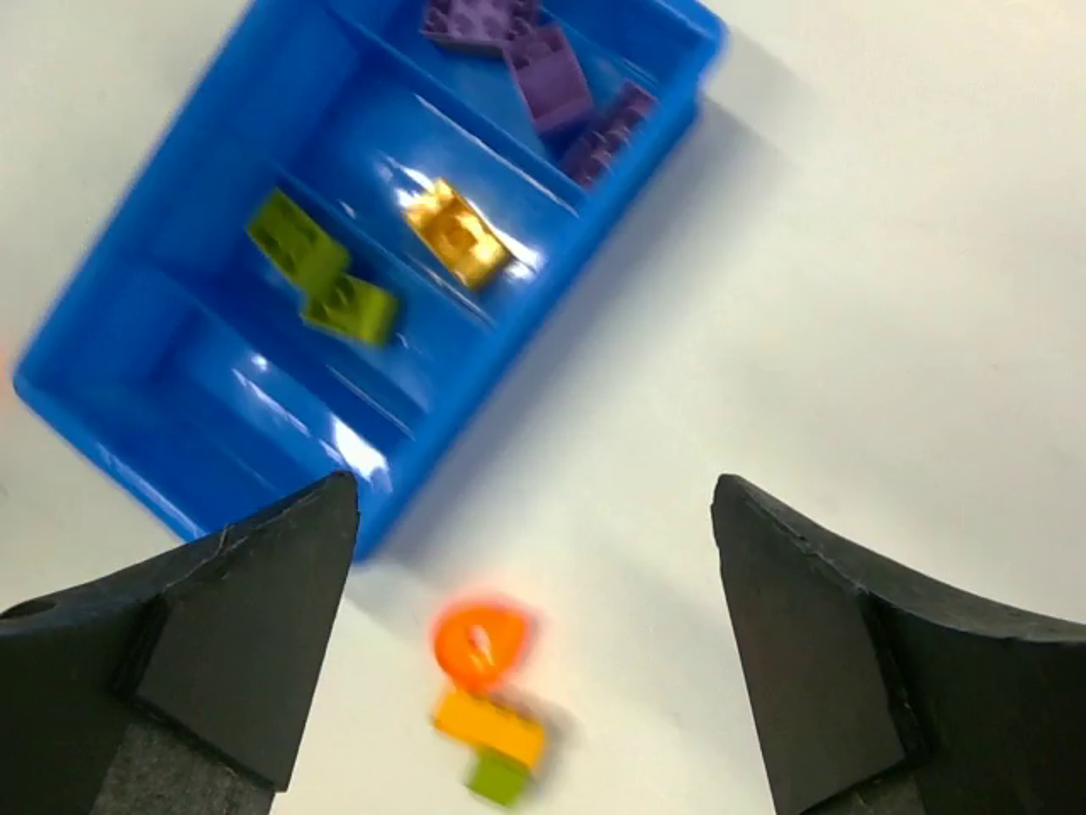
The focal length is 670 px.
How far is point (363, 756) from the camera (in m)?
0.408
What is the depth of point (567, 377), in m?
0.387
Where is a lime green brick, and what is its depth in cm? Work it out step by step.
Pixel: (289, 236)
Opposite edges: (276, 268), (317, 224)
Apparent size = √((317 - 276)² + (268 - 224)²) = 60 px
Actual size ≈ 3.3 cm
Distance from the camera = focal length × actual size / apparent size = 670 × 3.3 / 60 = 36.9 cm
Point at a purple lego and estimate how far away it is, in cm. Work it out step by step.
Pixel: (545, 67)
Opposite edges: (522, 91), (579, 67)
Apparent size = √((579 - 522)² + (91 - 67)²) = 62 px
Actual size ≈ 3.1 cm
Distance from the camera = focal length × actual size / apparent size = 670 × 3.1 / 62 = 33.5 cm
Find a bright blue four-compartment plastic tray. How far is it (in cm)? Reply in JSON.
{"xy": [175, 364], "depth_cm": 41.2}
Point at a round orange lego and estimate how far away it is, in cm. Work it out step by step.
Pixel: (481, 637)
Opposite edges: (450, 674), (509, 604)
Apparent size = √((509 - 450)² + (674 - 604)²) = 92 px
Actual size ≈ 5.2 cm
Distance from the camera = focal length × actual size / apparent size = 670 × 5.2 / 92 = 37.9 cm
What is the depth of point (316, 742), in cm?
41.1
